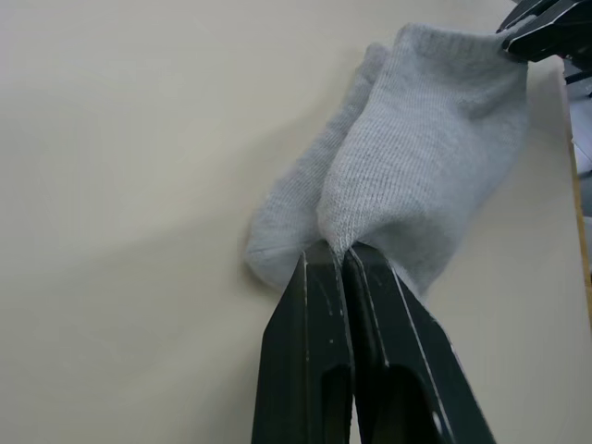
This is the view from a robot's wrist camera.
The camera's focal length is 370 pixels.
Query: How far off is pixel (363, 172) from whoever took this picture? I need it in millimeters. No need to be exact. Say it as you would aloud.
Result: ninety-nine millimetres
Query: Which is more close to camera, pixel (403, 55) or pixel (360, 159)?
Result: pixel (360, 159)
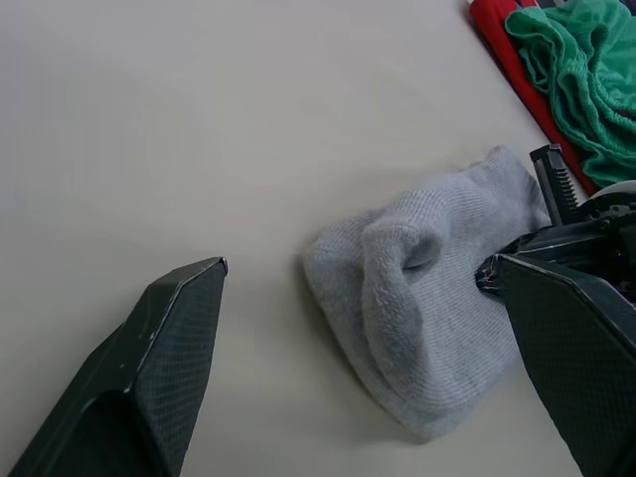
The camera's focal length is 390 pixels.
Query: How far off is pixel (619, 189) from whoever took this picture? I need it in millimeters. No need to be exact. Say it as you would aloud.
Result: one hundred eighty-one millimetres
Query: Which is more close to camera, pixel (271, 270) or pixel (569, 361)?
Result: pixel (569, 361)
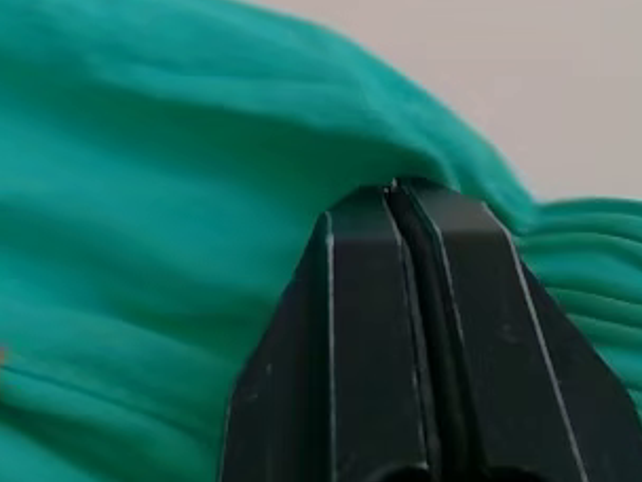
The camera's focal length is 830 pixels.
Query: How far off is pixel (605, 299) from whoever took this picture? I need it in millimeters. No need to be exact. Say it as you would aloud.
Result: one hundred six millimetres
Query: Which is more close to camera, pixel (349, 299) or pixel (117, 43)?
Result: pixel (349, 299)
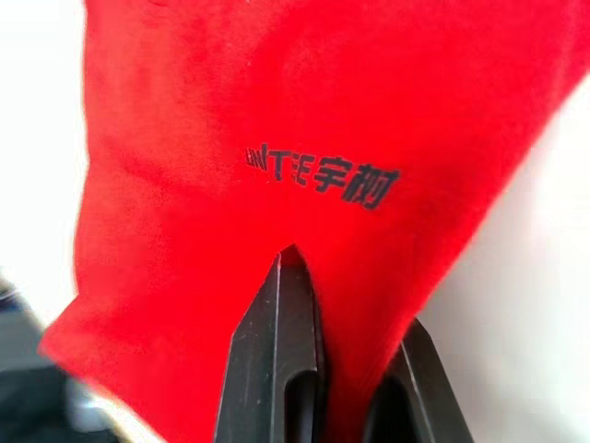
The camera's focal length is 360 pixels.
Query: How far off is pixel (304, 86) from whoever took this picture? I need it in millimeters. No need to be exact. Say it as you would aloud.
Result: eighty-three millimetres
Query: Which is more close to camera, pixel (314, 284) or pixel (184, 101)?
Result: pixel (314, 284)
